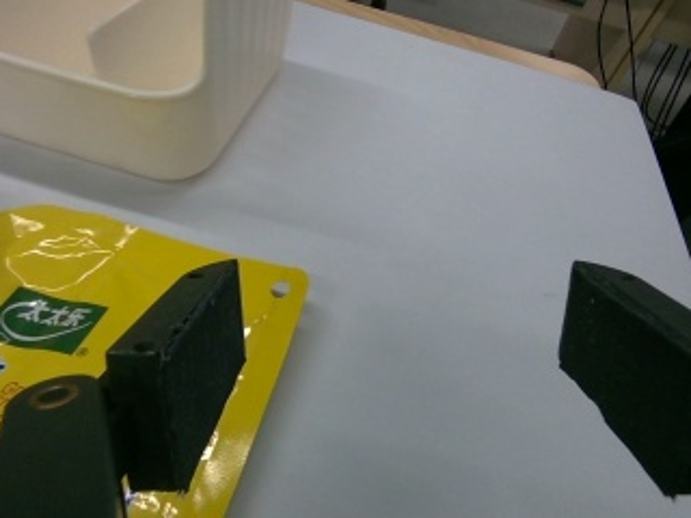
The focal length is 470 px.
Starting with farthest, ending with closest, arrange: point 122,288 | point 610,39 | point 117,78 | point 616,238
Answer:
point 610,39 → point 616,238 → point 117,78 → point 122,288

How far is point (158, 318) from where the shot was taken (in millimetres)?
77

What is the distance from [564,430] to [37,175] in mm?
228

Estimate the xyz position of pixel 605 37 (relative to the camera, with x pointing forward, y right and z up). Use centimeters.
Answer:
(123.6, 70.5, 59.9)

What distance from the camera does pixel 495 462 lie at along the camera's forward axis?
0.151m

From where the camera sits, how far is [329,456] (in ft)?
0.475

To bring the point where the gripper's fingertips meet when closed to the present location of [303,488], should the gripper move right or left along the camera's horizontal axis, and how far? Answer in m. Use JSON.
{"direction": "left", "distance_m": 0.025}

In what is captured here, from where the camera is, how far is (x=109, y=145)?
18.5 centimetres

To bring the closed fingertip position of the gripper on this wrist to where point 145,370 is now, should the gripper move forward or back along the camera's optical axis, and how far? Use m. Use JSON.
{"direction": "back", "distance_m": 0.045}

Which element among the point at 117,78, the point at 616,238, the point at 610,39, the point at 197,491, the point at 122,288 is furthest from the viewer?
the point at 610,39

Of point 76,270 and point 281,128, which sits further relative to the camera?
point 281,128

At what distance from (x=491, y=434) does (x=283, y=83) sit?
21.1 centimetres

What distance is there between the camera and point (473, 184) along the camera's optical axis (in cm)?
23.9

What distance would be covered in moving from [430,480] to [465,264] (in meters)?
0.093

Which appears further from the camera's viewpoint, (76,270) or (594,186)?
(594,186)

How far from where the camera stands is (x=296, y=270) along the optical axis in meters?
0.169

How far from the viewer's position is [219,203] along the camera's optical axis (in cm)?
20.4

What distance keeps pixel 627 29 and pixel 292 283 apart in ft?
4.564

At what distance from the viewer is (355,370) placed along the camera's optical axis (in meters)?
0.164

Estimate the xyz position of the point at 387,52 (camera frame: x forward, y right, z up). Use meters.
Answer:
(0.309, 0.028, 0.136)

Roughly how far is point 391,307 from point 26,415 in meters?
0.136

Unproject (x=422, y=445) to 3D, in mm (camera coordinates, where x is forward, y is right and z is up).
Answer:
(151, 25, -61)

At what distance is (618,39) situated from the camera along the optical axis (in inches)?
47.63

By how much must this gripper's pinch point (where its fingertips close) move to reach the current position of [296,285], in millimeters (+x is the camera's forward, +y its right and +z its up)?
(53, -30, -3)

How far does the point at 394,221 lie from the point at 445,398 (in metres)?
0.084

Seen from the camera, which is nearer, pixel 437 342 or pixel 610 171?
pixel 437 342

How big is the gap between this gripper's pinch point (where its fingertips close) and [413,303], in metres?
0.077
